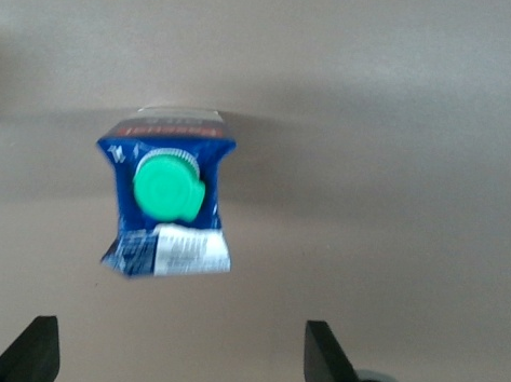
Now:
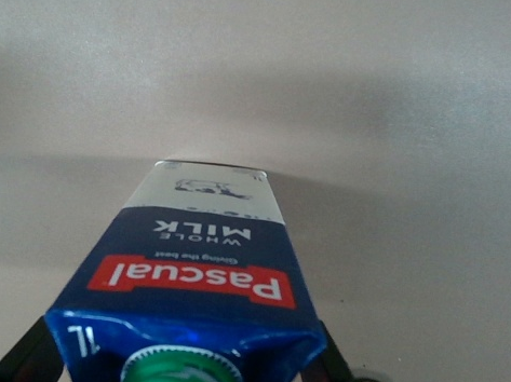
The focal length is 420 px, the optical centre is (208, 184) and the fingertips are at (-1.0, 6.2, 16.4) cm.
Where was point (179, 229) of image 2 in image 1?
[160, 121]
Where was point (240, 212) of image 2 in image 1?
[196, 117]
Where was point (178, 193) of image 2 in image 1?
[157, 115]
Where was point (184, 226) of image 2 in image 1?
[162, 120]
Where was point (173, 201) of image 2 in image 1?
[153, 117]
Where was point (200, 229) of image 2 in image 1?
[172, 121]
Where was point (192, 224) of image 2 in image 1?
[167, 120]
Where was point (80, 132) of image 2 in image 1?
[79, 91]
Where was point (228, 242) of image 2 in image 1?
[188, 124]
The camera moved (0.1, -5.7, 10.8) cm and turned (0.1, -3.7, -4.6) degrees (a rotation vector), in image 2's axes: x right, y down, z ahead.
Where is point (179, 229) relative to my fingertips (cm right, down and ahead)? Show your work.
In image 1: (160, 121)
Lens distortion: small
With the camera's turn undone = (160, 121) rotated by (-0.1, 3.7, 4.6) degrees = (192, 120)
Disparity in y = 120 − 229 = -109 px
Pixels from centre = 120 − 184 = -64 px
Depth = (focal length × move down − pixels from centre × move ahead) ÷ disparity = (420 × (-5.7) − (-64) × 10.8) ÷ (-109) = (-2394 − (-691.2)) ÷ (-109) = -1702.8 ÷ (-109) = 15.6 cm
Right of the camera = (x − centre x) × depth ÷ focal length = (179 − 208) × 15.6 ÷ 420 = -1.1 cm
Down from the camera = (y − centre y) × depth ÷ focal length = (229 − 184) × 15.6 ÷ 420 = 1.7 cm
Offset = (right, down, depth) − fingertips = (-1.1, 1.7, 15.6) − (-1.0, 6.2, 16.4) = (-0.1, -4.5, -0.8) cm
Between the fingers? no
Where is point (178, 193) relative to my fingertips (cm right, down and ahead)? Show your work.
In image 1: (157, 115)
Lens distortion: small
With the camera's turn undone = (157, 115) rotated by (-0.1, 3.7, 4.6) degrees = (190, 113)
Disparity in y = 113 − 193 = -80 px
Pixels from centre = 113 − 184 = -71 px
Depth = (focal length × move down − pixels from centre × move ahead) ÷ disparity = (420 × (-5.7) − (-71) × 10.8) ÷ (-80) = (-2394 − (-766.8)) ÷ (-80) = -1627.2 ÷ (-80) = 20.3 cm
Right of the camera = (x − centre x) × depth ÷ focal length = (178 − 208) × 20.3 ÷ 420 = -1.4 cm
Down from the camera = (y − centre y) × depth ÷ focal length = (193 − 184) × 20.3 ÷ 420 = 0.4 cm
Offset = (right, down, depth) − fingertips = (-1.4, 0.4, 20.3) − (-1.0, 6.2, 16.4) = (-0.4, -5.8, 3.9) cm
Between the fingers? no
